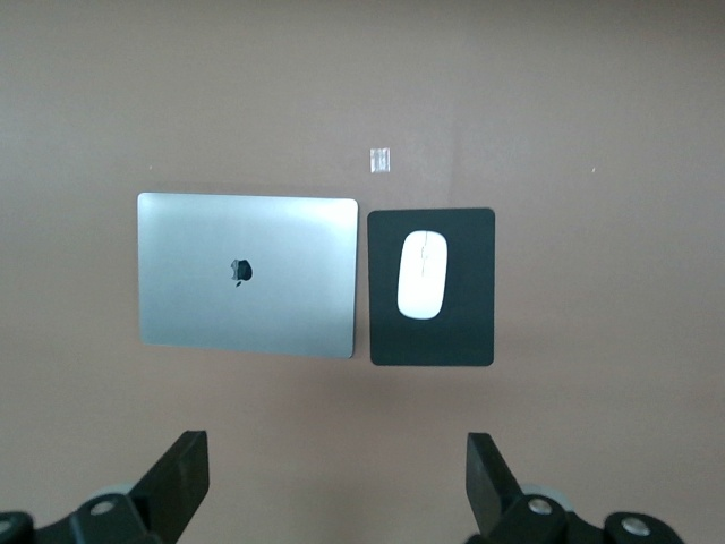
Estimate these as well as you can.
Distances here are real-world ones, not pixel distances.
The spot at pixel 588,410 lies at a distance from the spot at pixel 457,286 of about 23.7 cm.
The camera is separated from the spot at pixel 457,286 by 57.1 cm.
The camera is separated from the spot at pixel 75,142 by 60.9 cm.
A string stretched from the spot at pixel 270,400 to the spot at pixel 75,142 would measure 45.3 cm.
